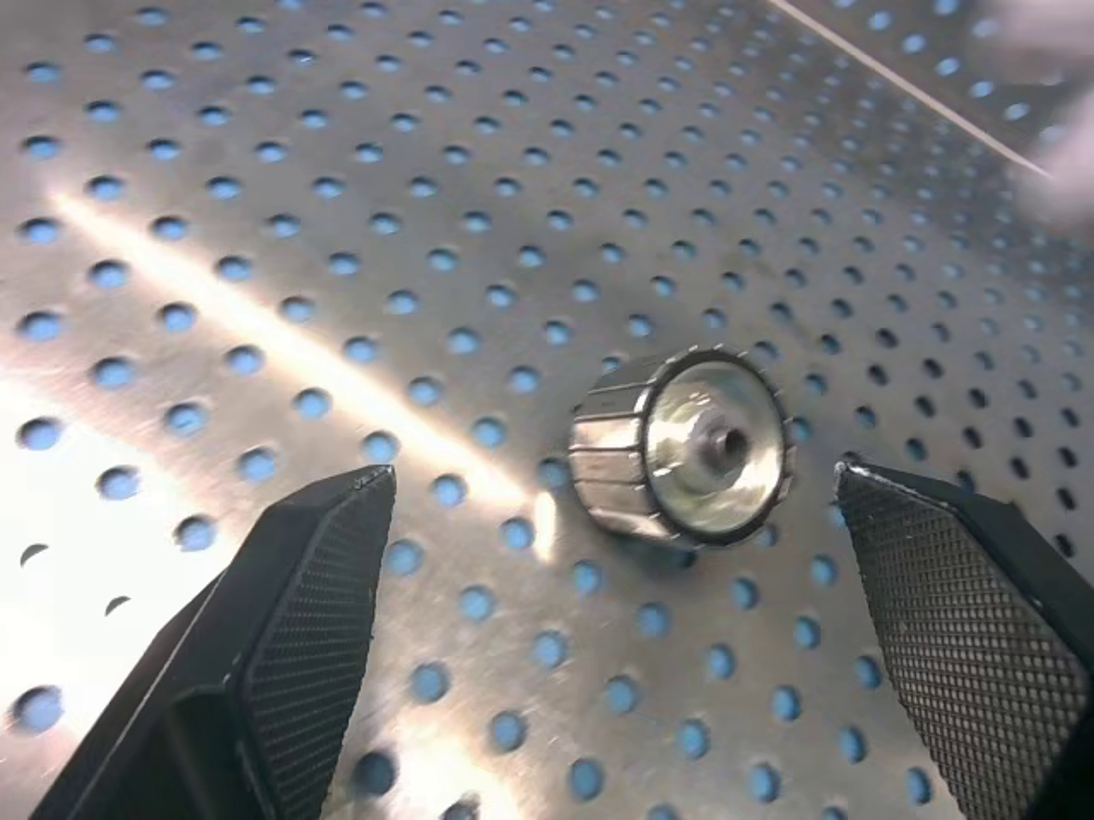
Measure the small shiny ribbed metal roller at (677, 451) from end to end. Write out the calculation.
Actual size ~ 4.7 cm
Opposite edges: (570, 469), (786, 433)
Apparent size = sqrt((786 - 570)**2 + (469 - 433)**2) = 219 px
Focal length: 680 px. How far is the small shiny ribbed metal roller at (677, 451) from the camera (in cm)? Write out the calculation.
Depth = focal length * actual size / apparent size = 680 * 4.7 / 219 = 14.6 cm
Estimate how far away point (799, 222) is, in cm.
22.2
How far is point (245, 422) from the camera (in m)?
0.133
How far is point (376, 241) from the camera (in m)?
0.164
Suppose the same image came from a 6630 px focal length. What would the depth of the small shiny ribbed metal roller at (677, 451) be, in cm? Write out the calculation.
Depth = focal length * actual size / apparent size = 6630 * 4.7 / 219 = 142.3 cm
